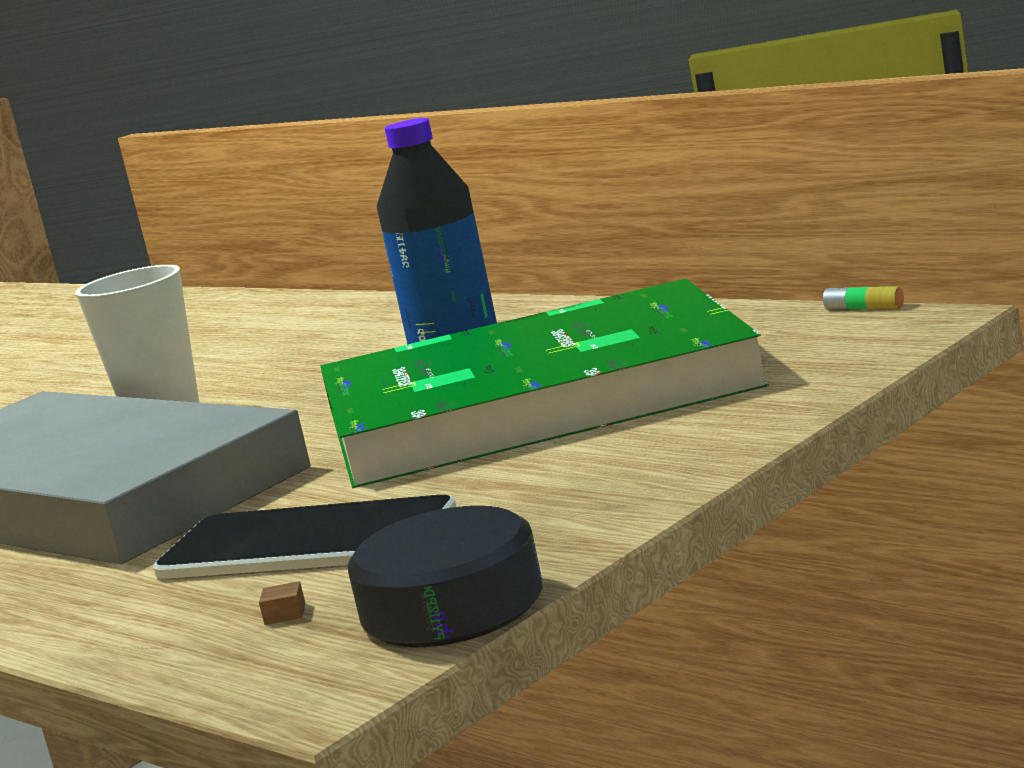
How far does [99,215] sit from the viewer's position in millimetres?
3691

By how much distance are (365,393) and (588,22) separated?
233.3 centimetres

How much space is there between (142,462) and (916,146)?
64.8 cm

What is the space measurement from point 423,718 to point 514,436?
30.1 centimetres

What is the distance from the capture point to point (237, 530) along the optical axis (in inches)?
38.68

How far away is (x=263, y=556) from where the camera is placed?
936mm

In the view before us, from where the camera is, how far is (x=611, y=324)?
3.744 feet

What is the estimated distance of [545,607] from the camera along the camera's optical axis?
2.704 feet

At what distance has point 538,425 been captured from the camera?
104.8 centimetres

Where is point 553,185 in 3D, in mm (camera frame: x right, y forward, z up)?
(37, 1633, 176)

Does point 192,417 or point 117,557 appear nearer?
point 117,557

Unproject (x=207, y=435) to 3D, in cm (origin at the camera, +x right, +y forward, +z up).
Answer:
(-17.6, 106.5, -3.0)

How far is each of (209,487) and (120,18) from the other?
2.687 m

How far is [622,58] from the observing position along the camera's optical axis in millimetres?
3336

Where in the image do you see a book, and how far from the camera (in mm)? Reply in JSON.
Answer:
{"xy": [537, 379], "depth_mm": 1058}

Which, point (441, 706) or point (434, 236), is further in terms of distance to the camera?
point (434, 236)

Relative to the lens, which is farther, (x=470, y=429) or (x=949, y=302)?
(x=949, y=302)

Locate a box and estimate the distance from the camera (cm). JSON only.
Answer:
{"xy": [133, 469], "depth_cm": 102.9}

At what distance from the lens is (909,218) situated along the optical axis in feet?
4.589
